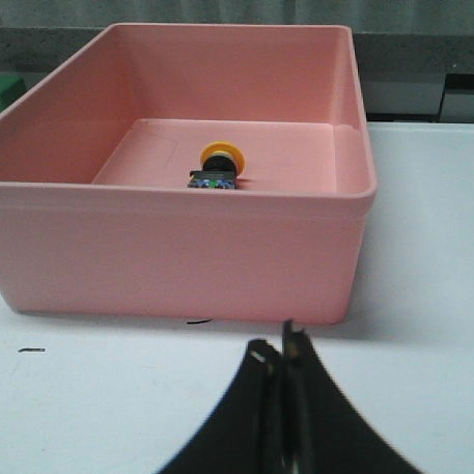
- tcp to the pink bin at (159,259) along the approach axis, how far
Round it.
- 17 centimeters
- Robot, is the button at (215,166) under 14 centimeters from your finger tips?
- no
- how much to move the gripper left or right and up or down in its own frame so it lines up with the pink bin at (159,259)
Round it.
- left by 7 centimeters and down by 4 centimeters
